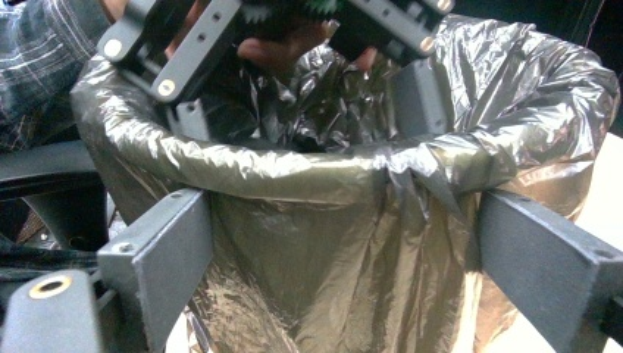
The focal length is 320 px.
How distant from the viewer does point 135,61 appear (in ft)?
0.402

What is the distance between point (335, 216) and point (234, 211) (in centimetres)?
2.9

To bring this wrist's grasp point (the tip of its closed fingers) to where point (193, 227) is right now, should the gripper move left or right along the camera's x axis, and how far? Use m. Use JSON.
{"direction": "left", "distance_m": 0.040}

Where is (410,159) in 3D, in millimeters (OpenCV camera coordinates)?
(25, -4, 79)

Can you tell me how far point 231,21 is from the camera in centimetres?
12.4

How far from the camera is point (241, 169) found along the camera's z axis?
0.271 ft

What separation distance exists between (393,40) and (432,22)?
0.072ft

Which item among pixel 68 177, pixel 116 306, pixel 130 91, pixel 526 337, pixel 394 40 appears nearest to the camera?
pixel 116 306

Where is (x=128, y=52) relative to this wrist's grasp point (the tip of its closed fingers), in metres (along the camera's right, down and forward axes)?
(-0.077, -0.053, 0.007)

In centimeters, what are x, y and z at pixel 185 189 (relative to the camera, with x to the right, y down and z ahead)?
(-3.6, 0.4, 9.1)

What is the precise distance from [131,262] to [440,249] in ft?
0.251

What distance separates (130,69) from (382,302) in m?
0.121

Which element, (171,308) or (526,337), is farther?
(526,337)

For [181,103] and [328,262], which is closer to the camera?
[328,262]

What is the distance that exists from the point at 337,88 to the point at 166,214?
16.1 centimetres

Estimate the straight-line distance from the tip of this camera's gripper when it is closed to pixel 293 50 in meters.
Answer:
0.098

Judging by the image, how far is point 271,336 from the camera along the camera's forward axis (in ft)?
0.415

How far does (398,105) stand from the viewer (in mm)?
159

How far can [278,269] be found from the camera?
99mm

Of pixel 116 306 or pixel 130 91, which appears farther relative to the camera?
pixel 130 91

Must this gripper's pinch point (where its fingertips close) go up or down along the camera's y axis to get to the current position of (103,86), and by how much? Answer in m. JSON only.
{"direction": "up", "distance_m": 0.037}

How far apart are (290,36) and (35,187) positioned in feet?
1.360

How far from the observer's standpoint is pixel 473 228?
0.293 feet

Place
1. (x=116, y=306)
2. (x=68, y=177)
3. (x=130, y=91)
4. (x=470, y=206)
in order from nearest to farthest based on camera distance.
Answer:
(x=116, y=306), (x=470, y=206), (x=130, y=91), (x=68, y=177)

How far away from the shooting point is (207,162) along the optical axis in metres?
0.085

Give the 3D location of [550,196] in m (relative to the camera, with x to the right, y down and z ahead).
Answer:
(0.071, 0.006, 0.094)

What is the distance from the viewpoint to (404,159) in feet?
0.259
